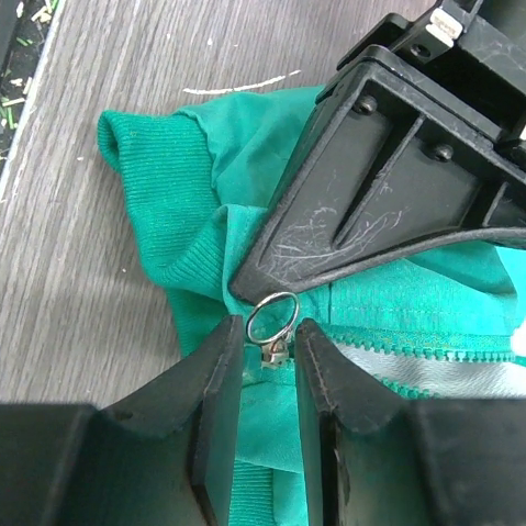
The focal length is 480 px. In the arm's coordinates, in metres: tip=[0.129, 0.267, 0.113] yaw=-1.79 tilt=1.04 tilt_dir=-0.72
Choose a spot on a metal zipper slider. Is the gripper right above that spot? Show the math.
Metal zipper slider: pixel (273, 345)
Where the gripper would land: (254, 324)
Error right in the picture ≈ 0.006 m
Error up in the picture ≈ -0.007 m
Picture right, in the arm's axes = (cos(yaw), sin(yaw)) = (cos(-1.79), sin(-1.79)) = (-0.217, -0.976)
Picture up, in the arm's axes = (-sin(yaw), cos(yaw)) = (0.976, -0.217)
Move = error right * picture right + error up * picture up = 0.006 * (-0.217, -0.976) + (-0.007) * (0.976, -0.217) = (-0.008, -0.004) m
Target = tip + move = (0.129, 0.267) + (-0.008, -0.004) = (0.121, 0.263) m
Distance to move = sqrt((-0.008)^2 + (-0.004)^2) = 0.009 m
Lined up (within 0.02 m)? 0.009 < 0.02, so yes
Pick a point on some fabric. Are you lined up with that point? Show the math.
Fabric: pixel (199, 159)
Where the gripper would land: (254, 324)
Error right in the picture ≈ 0.009 m (measured in the arm's xy plane; from this camera angle, the point appears left of the landing spot)
Error up in the picture ≈ 0.064 m
Picture right, in the arm's axes = (cos(yaw), sin(yaw)) = (cos(-1.79), sin(-1.79)) = (-0.217, -0.976)
Picture up, in the arm's axes = (-sin(yaw), cos(yaw)) = (0.976, -0.217)
Move = error right * picture right + error up * picture up = 0.009 * (-0.217, -0.976) + 0.064 * (0.976, -0.217) = (0.061, -0.023) m
Target = tip + move = (0.129, 0.267) + (0.061, -0.023) = (0.190, 0.244) m
Distance to move = sqrt(0.061^2 + (-0.023)^2) = 0.065 m
Lined up (within 0.02 m)? 0.065 >= 0.02, so no
